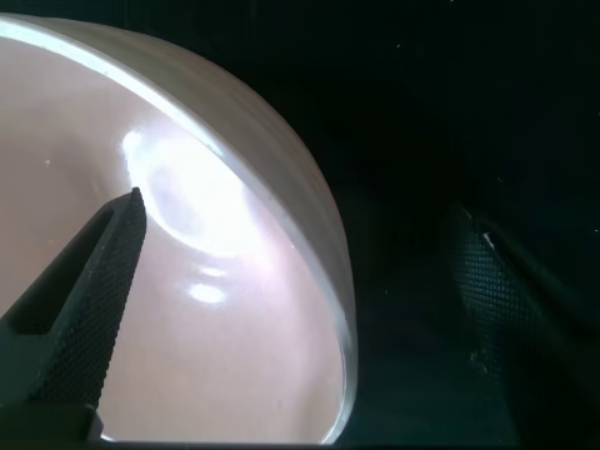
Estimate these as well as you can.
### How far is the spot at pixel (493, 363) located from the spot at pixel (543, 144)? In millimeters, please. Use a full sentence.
Measured in 3D, the distance from the spot at pixel (493, 363) to the spot at pixel (543, 144) is 61mm.

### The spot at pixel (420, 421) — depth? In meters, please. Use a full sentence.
The camera is separated from the spot at pixel (420, 421) by 0.193m.

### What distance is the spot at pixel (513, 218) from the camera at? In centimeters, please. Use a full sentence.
Relative to the camera, the spot at pixel (513, 218) sits at a depth of 13.1cm.

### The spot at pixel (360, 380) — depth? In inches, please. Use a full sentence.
The spot at pixel (360, 380) has a depth from the camera of 7.5in.

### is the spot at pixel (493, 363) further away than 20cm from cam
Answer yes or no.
No

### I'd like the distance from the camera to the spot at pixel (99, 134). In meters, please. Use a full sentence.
The camera sees the spot at pixel (99, 134) at a depth of 0.143m.

